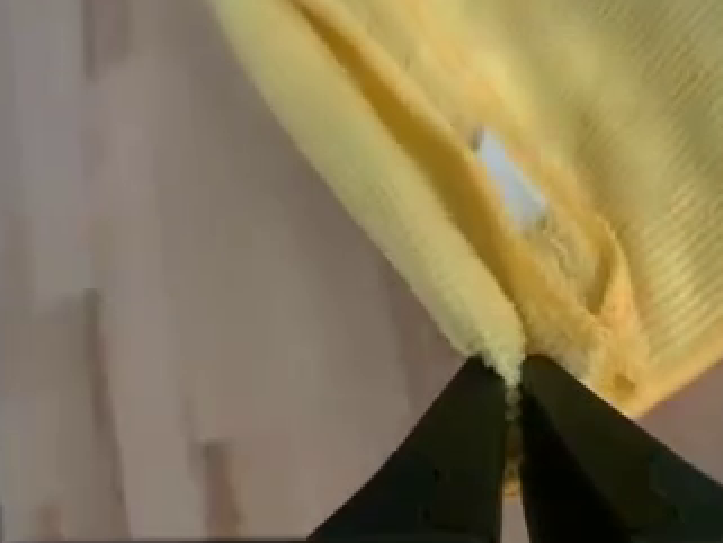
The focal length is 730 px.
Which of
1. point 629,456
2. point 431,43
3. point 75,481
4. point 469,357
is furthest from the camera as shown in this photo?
point 75,481

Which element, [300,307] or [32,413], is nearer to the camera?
[300,307]

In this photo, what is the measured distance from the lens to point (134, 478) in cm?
24.0

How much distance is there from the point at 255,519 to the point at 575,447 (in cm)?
14.6

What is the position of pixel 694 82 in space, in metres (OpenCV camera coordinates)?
(0.056, -0.032, 0.117)

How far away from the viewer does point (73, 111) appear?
10.40 inches

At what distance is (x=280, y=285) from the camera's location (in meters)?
0.194

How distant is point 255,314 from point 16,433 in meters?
0.149

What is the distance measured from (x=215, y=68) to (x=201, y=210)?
0.132 feet

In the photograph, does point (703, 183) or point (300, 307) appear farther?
point (300, 307)

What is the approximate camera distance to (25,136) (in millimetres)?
287

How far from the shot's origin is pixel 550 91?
13.2 centimetres

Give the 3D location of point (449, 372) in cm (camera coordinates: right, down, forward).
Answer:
(1.9, 2.2, 15.8)

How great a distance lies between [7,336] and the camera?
298mm

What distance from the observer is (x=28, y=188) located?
28.6cm

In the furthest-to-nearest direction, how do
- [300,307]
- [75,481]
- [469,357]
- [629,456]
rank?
[75,481] → [300,307] → [469,357] → [629,456]

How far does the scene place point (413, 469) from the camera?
70 millimetres

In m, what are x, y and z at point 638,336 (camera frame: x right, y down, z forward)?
(0.046, 0.011, 0.118)

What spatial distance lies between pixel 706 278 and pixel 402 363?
7.3 centimetres

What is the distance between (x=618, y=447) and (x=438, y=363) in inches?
3.45

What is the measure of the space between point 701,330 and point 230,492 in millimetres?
141

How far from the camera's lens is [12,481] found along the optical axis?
0.975 ft

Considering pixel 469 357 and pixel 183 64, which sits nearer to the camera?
pixel 469 357
